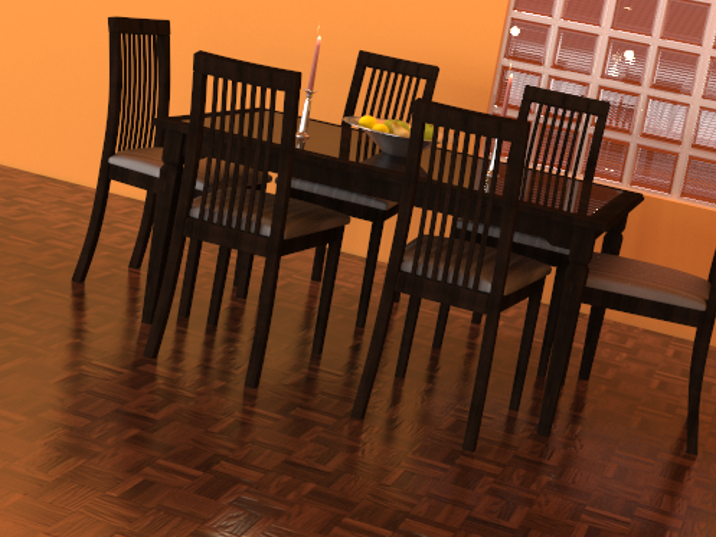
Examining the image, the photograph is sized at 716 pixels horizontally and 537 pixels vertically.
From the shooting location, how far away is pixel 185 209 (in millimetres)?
3266

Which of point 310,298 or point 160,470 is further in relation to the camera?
point 310,298

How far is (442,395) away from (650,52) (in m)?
1.64

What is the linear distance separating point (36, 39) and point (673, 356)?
2817 millimetres

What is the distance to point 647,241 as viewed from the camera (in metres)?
4.48

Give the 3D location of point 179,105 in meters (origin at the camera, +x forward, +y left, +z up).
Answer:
(5.03, 0.70, 0.64)

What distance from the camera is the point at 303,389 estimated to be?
3303mm

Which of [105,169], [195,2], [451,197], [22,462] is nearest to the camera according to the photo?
[22,462]

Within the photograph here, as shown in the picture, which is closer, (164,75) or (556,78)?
(164,75)

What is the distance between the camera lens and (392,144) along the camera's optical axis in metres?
3.52

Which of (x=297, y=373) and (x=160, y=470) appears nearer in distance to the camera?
(x=160, y=470)

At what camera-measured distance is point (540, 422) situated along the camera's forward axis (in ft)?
10.7

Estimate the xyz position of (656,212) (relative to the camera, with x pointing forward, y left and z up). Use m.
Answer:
(4.45, -1.05, 0.20)

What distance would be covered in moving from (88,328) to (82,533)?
1.18 m

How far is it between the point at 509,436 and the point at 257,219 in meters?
0.83

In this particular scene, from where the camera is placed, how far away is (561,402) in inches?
140

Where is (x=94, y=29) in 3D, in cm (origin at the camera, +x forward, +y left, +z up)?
(510, 105, 95)

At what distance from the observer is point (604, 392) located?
12.2ft

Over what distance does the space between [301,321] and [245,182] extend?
2.59 ft

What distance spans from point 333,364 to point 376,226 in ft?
1.71

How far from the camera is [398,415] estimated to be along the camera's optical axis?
324 cm

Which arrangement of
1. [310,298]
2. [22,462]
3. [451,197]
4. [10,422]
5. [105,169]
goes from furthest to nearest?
1. [310,298]
2. [105,169]
3. [451,197]
4. [10,422]
5. [22,462]

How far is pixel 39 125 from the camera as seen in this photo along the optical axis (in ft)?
17.2
